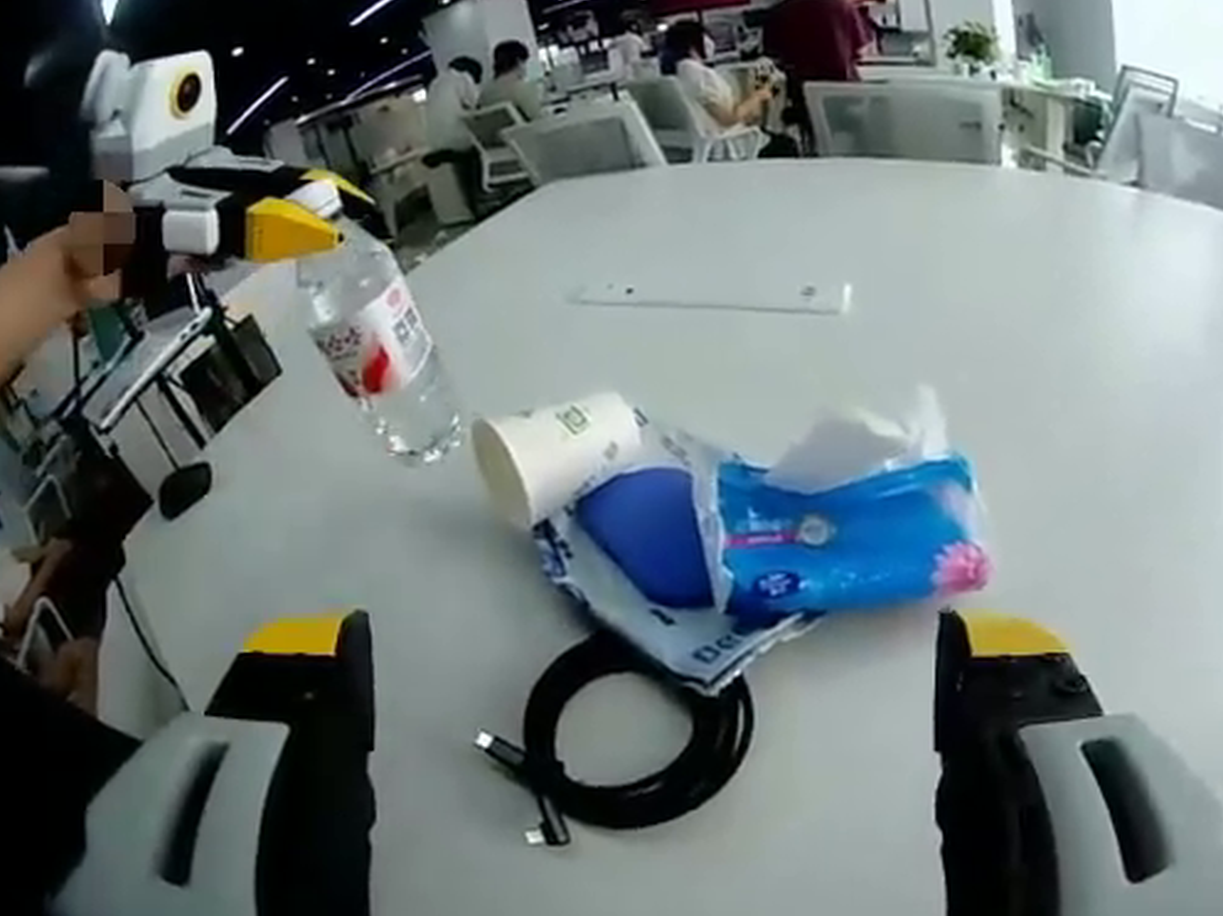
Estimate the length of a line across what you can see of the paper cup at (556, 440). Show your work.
Real size: about 5.6 cm
Opposite edges: (549, 406), (570, 503)
Size in pixels = sqrt((570 - 549)^2 + (503 - 406)^2) = 99 px
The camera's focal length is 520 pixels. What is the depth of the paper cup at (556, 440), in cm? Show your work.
Distance from the camera = focal length * real size / size in pixels = 520 * 5.6 / 99 = 29.4 cm
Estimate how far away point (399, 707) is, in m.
0.233
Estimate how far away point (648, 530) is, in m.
0.282
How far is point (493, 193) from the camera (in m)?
3.328
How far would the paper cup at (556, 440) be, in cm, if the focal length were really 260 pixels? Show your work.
Distance from the camera = focal length * real size / size in pixels = 260 * 5.6 / 99 = 14.7 cm
